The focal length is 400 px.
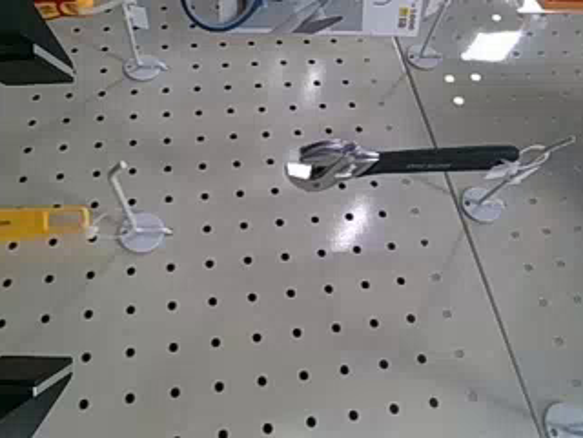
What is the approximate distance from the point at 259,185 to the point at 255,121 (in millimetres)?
67

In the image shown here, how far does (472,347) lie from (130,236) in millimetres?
266

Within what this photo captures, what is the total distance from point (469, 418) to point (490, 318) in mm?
75

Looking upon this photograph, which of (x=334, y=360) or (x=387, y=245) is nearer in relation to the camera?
(x=334, y=360)

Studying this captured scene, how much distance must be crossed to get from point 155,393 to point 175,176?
0.166 m

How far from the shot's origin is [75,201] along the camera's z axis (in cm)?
29.9

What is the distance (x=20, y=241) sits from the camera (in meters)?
0.279

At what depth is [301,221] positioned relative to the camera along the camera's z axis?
31.9 centimetres

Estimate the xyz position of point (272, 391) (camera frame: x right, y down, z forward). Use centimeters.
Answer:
(-1.3, 11.5, 26.1)

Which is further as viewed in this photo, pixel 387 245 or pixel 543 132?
pixel 543 132

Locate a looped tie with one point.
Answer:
[512, 168]

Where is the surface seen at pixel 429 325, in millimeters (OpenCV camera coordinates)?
(101, 79, 297)

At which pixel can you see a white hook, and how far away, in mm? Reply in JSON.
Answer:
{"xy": [485, 201], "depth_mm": 350}

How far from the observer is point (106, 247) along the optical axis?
0.287 m

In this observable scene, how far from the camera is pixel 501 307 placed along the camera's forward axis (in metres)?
0.312

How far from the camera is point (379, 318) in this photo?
11.59 inches

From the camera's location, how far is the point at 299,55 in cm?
40.1

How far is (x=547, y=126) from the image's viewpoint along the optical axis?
402mm
